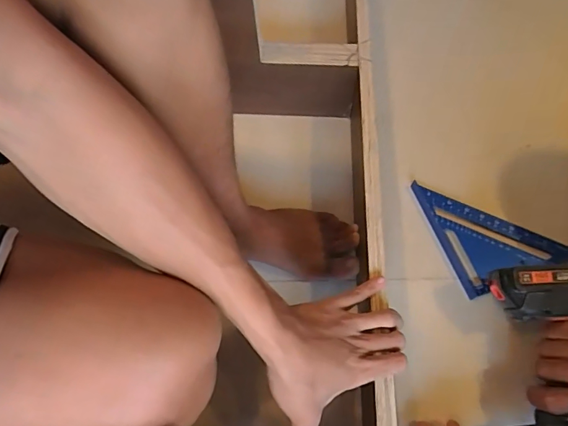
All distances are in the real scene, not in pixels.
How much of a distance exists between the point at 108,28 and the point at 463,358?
53.1cm

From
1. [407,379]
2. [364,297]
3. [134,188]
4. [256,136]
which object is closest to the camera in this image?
[134,188]

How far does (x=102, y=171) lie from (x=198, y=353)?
13.3cm

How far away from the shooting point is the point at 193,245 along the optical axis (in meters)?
0.296

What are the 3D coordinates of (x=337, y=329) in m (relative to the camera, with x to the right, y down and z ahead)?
(0.052, 0.112, 0.406)

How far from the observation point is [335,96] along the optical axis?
63.2cm

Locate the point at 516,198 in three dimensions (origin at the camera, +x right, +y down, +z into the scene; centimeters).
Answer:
(39.5, -2.5, 70.7)

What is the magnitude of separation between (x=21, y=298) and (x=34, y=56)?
0.488ft

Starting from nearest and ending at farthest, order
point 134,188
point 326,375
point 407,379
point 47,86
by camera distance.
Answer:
point 47,86
point 134,188
point 326,375
point 407,379

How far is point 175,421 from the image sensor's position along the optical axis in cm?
28.5

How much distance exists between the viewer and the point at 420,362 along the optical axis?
55.0 cm

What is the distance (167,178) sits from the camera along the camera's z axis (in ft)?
0.904

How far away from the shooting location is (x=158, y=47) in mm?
295

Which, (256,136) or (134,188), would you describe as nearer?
(134,188)

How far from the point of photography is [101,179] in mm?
257

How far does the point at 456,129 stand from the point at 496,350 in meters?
0.542

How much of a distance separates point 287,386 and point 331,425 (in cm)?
20.8

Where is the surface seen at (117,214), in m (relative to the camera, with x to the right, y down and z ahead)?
(-0.105, 0.001, 0.274)

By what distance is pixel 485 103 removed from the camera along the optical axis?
0.871 metres

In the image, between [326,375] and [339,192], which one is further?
[339,192]

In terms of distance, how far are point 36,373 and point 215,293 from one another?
4.70 inches

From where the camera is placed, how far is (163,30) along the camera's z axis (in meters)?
0.286

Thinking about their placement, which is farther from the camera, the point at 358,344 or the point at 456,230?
the point at 456,230
